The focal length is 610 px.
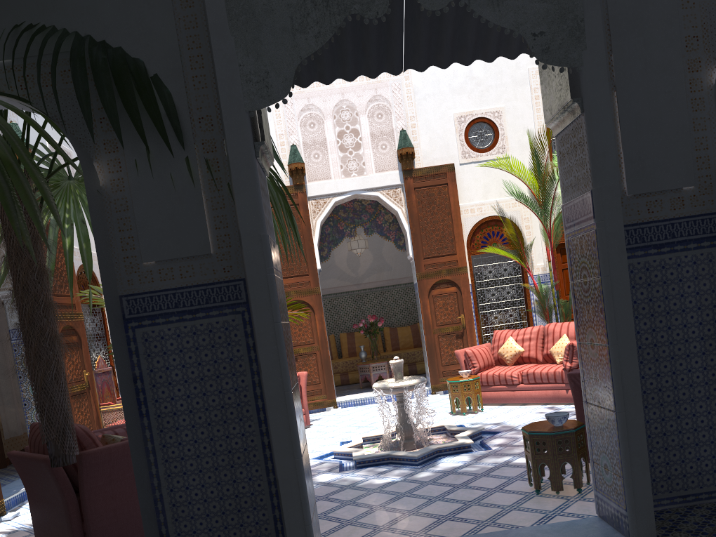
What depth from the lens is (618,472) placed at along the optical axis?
2.05 meters

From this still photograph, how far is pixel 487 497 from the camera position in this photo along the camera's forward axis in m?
2.97

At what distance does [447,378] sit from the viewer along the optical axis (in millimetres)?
6830

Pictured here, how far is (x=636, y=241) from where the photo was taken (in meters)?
2.36

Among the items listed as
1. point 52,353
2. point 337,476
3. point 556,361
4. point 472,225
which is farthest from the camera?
point 472,225

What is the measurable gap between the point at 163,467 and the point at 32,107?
135cm

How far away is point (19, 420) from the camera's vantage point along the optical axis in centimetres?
568

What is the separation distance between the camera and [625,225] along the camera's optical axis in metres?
2.37

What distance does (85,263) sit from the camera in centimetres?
375

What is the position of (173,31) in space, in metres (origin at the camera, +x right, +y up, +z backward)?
(-0.66, 0.84, -2.38)

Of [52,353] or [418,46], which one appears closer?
[52,353]

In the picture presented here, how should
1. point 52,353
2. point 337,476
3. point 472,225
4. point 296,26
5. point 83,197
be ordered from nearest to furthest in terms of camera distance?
point 296,26
point 52,353
point 83,197
point 337,476
point 472,225

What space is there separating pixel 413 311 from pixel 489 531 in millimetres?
6775

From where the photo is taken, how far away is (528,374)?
5.42 m

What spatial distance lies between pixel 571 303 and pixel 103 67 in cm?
506

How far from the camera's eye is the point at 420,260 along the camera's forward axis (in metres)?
6.93

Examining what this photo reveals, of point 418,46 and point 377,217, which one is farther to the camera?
point 377,217

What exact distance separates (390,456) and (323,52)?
2502mm

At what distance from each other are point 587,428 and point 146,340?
171 centimetres

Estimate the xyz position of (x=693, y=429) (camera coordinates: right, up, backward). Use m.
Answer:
(1.30, -0.62, -2.31)

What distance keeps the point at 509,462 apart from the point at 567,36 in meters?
2.40

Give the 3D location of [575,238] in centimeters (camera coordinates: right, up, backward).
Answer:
(78, 11, -226)
